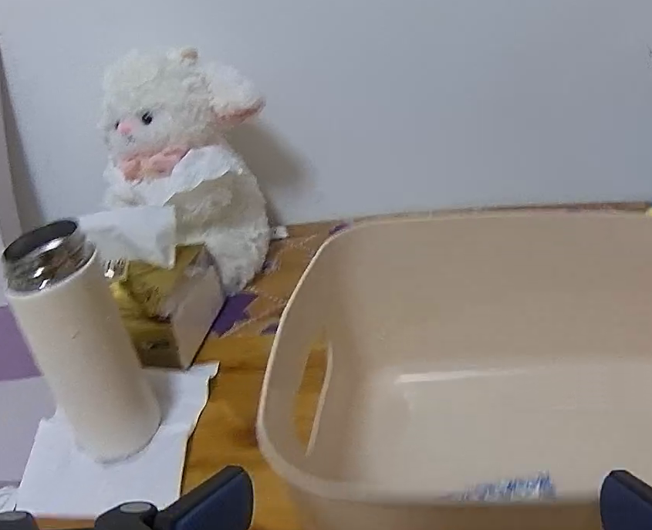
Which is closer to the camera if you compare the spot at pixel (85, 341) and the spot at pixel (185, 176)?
the spot at pixel (85, 341)
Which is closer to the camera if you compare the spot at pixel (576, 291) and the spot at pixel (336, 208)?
the spot at pixel (576, 291)
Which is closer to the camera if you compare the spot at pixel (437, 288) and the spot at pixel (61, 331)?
the spot at pixel (61, 331)
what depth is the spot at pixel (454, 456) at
328 mm
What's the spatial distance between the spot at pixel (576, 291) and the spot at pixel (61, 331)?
318 mm
